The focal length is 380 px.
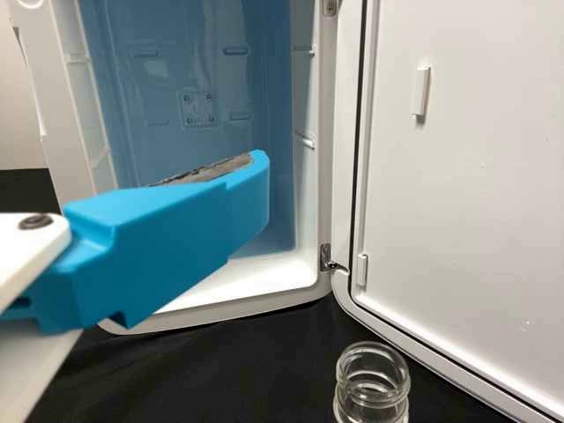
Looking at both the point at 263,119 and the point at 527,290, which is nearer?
the point at 527,290

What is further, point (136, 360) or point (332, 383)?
point (136, 360)

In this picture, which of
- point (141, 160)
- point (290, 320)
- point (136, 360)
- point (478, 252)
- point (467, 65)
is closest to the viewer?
point (467, 65)

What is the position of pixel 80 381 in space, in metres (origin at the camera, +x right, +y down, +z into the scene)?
(-0.185, 0.158, 0.363)

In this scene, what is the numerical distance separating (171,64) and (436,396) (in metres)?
0.48

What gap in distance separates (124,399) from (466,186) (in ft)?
1.10

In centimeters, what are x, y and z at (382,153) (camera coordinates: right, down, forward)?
(9.0, -5.1, 33.4)

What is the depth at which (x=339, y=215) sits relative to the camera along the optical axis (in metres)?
0.39

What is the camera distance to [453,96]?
27.4 cm

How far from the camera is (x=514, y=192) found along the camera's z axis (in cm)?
25.9

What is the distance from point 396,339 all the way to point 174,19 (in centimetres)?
45.5

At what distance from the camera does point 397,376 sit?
0.20 metres

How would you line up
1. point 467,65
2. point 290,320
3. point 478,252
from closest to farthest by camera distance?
point 467,65 < point 478,252 < point 290,320

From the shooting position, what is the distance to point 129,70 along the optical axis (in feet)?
1.62

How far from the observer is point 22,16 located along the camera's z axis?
28.6 centimetres

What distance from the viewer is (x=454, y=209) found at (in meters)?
0.29

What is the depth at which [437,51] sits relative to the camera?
0.901ft

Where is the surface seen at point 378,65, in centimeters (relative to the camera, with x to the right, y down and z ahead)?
(8.1, -11.9, 31.4)

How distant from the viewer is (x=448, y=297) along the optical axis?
32.0cm

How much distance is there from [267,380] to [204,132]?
345 mm

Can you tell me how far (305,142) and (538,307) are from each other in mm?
251

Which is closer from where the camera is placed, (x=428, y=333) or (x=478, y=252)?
(x=478, y=252)

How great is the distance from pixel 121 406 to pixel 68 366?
85 millimetres
